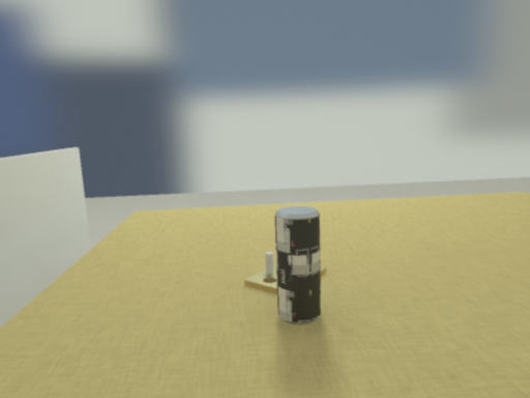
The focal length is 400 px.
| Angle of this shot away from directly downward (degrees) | 79 |
